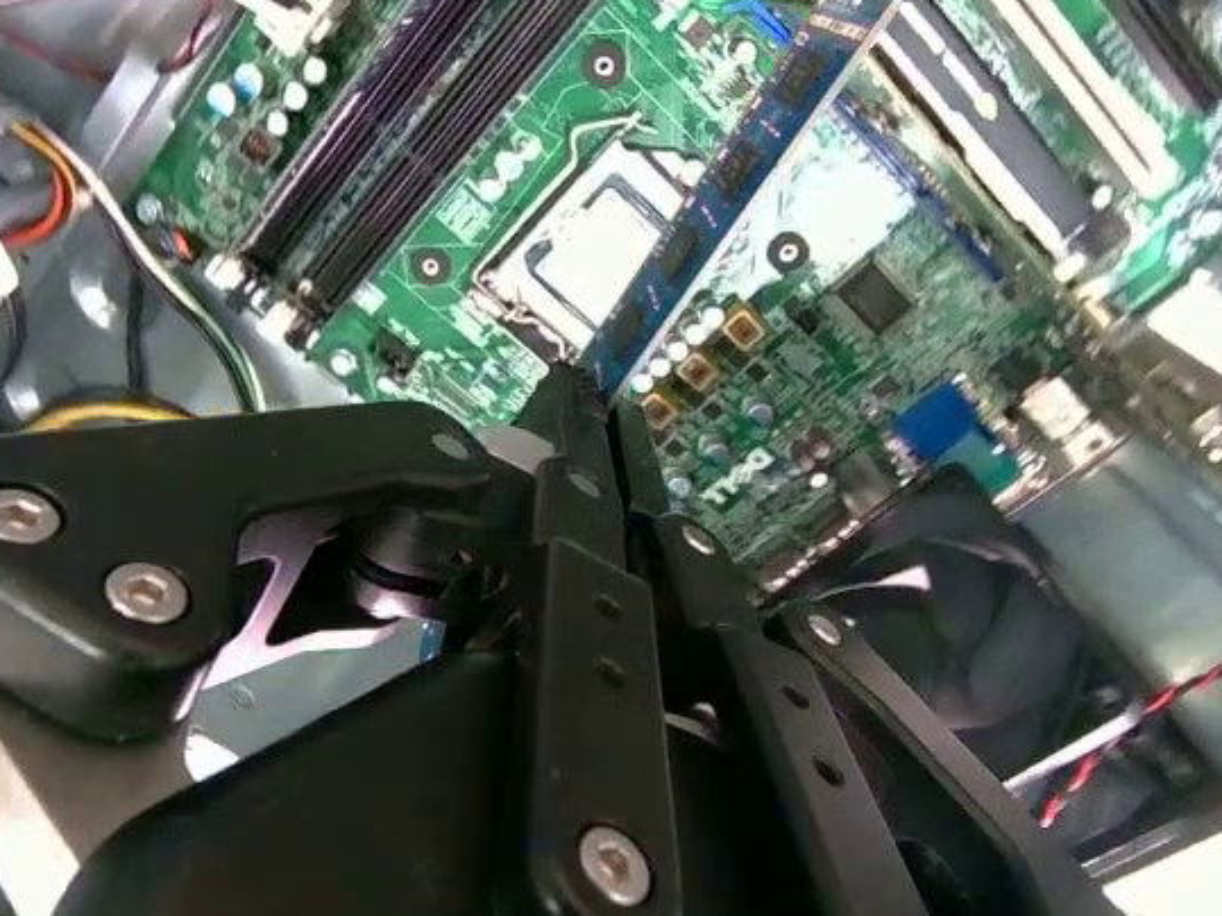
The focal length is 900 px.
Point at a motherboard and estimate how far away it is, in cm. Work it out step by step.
Pixel: (839, 202)
Edges: (202, 268), (1200, 268)
Apparent span = 1200 - 202 = 998 px
Physical span ≈ 28.9 cm
Depth = focal length × physical span / apparent span = 900 × 28.9 / 998 = 26.1 cm
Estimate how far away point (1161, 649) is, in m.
0.20
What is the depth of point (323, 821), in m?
0.07
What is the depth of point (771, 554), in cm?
31.6
